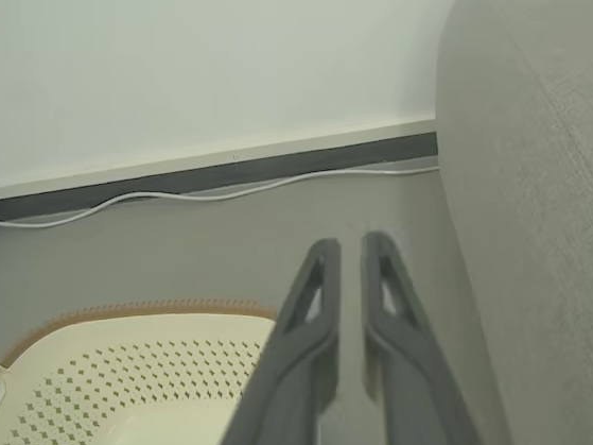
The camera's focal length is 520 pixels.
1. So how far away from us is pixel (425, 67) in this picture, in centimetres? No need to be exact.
69 cm.
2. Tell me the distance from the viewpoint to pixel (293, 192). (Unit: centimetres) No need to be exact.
80 cm.
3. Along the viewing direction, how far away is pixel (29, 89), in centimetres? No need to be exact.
75 cm.
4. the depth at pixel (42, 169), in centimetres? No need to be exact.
85 cm.
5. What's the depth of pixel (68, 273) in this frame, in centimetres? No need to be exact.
79 cm.
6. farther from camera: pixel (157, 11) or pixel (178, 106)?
Pixel (178, 106).
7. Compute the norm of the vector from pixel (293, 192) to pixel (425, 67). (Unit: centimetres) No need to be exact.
27 cm.
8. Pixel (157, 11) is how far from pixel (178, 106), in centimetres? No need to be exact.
14 cm.
